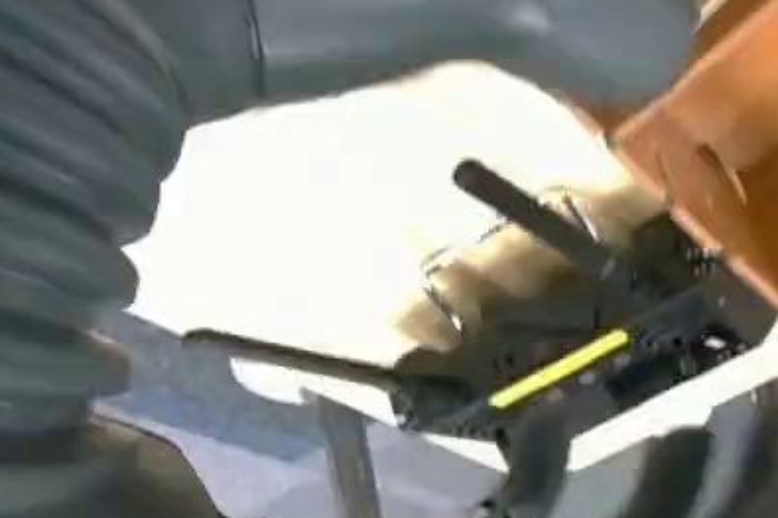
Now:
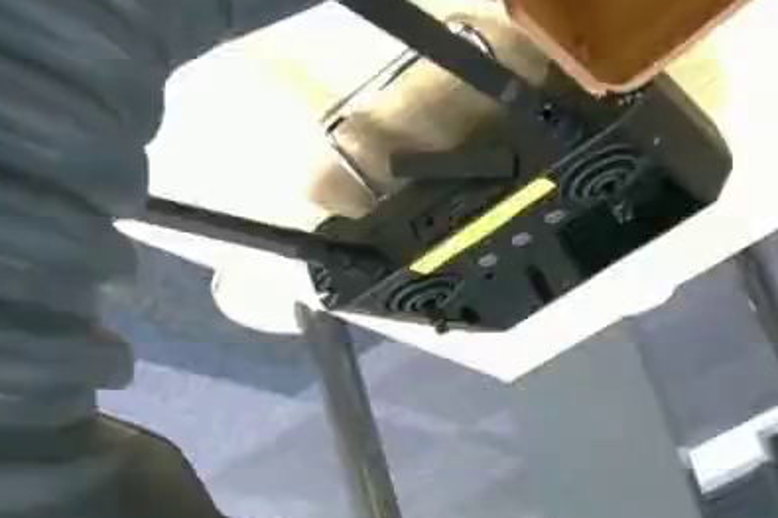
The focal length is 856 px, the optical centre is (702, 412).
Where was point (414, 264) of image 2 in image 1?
[493, 398]
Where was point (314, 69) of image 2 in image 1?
[427, 229]
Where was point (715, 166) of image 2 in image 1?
[766, 318]
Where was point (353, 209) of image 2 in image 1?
[440, 343]
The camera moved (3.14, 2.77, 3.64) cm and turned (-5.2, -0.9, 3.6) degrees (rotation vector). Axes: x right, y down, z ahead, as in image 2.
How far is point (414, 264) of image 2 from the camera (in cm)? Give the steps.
Match in image 1: (493, 398)
Lens distortion: small
With the camera's turn undone = (493, 398) rotated by (5.2, 0.9, -3.6) degrees = (503, 333)
Shift in x = 503 - 414 = 89 px
Pixels from centre = 503 - 702 = -199 px
Depth = (focal length * move right - pixels from centre * move ahead) / shift = (856 * 3.14 - (-199) * 3.64) / 89 = (2687.84 - (-724.36)) / 89 = 3412.2 / 89 = 38.3 cm
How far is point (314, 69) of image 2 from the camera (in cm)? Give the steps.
Match in image 1: (427, 229)
Lens distortion: small
With the camera's turn undone = (427, 229) rotated by (5.2, 0.9, -3.6) degrees = (422, 165)
Shift in x = 422 - 314 = 108 px
Pixels from centre = 422 - 702 = -280 px
Depth = (focal length * move right - pixels from centre * move ahead) / shift = (856 * 3.14 - (-280) * 3.64) / 108 = (2687.84 - (-1019.2)) / 108 = 3707.04 / 108 = 34.3 cm
